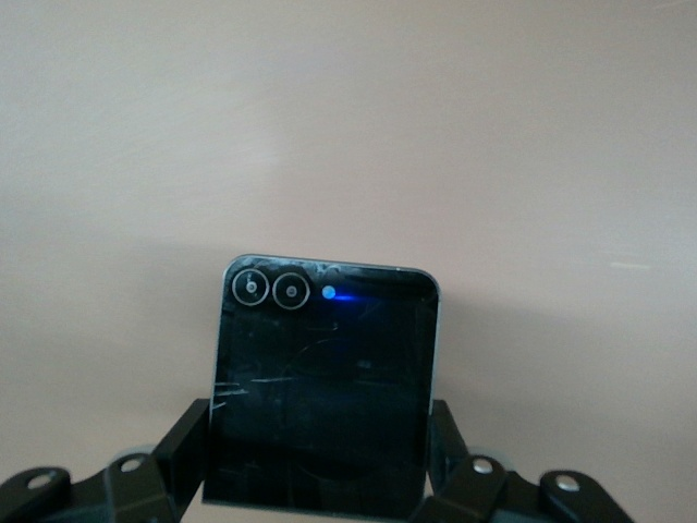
> I'd like the distance from the camera to the spot at x=44, y=352.
20.1 centimetres
> Need depth of the black flip phone located at x=321, y=381 from the camera.
14.0 centimetres
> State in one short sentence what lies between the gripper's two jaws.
A dark, glossy phone is between the two jaws.
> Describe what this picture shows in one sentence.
A dark, glossy, scratched phone-like device with two round camera lenses sits between the black jaws of a gripper, in front of a plain pale surface.
> Estimate the distance from the camera to the spot at x=586, y=230.
21.6 centimetres
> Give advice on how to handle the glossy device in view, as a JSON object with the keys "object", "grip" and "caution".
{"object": "dark glossy phone", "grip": "hold it by its two side edges with gentle, even pressure", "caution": "avoid touching the camera lenses or scraping the glossy surface"}
